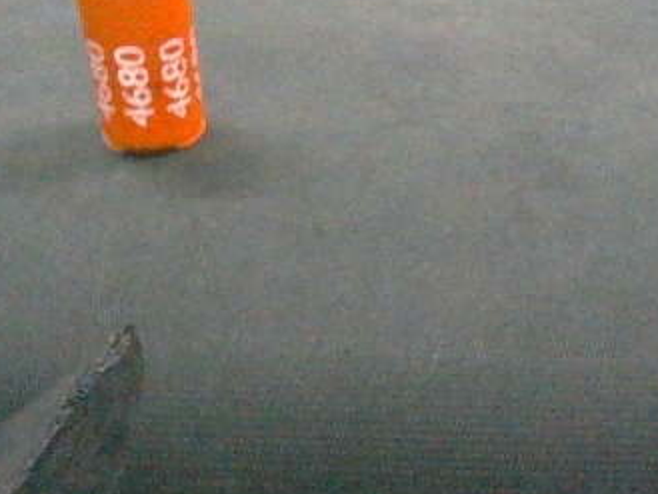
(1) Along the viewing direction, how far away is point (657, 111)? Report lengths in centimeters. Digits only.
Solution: 38.4
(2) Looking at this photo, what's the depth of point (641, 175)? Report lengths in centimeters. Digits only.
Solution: 33.4
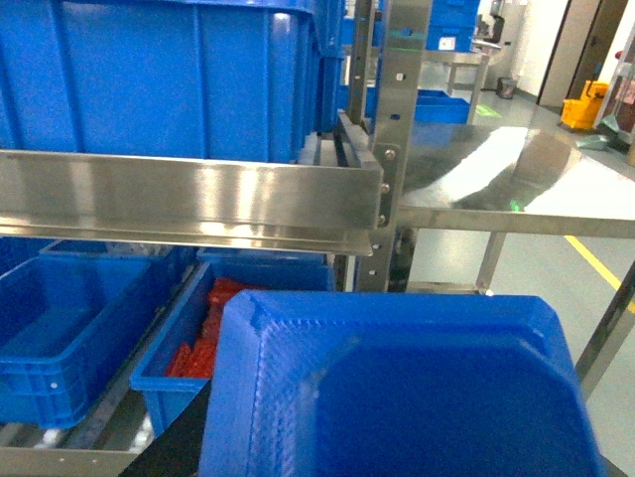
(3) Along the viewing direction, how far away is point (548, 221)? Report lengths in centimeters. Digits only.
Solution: 70.0
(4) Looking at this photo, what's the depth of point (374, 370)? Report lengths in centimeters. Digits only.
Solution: 6.3
